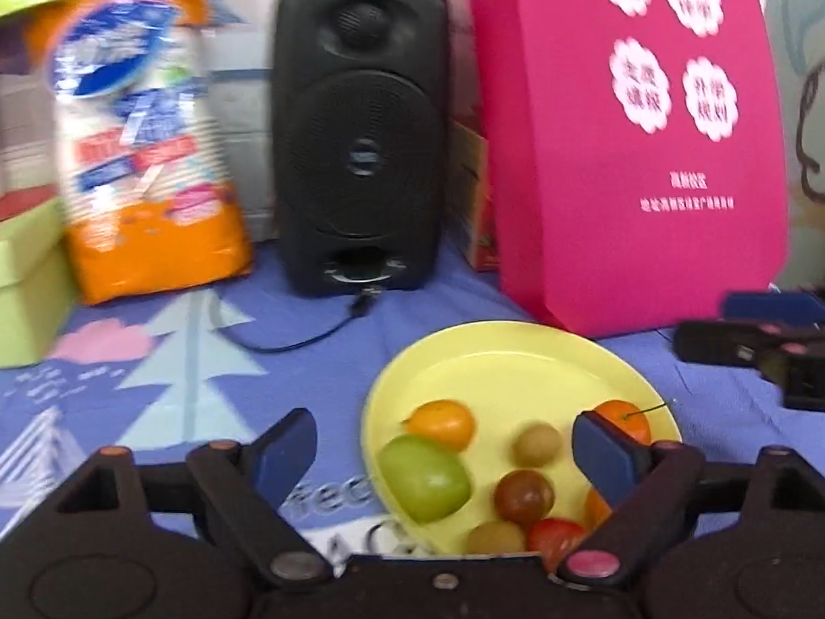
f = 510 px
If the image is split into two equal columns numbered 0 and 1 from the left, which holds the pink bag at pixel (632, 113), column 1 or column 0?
column 1
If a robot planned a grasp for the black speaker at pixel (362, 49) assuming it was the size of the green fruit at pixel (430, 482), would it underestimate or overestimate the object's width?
underestimate
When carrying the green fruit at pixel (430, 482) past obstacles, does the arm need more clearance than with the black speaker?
no
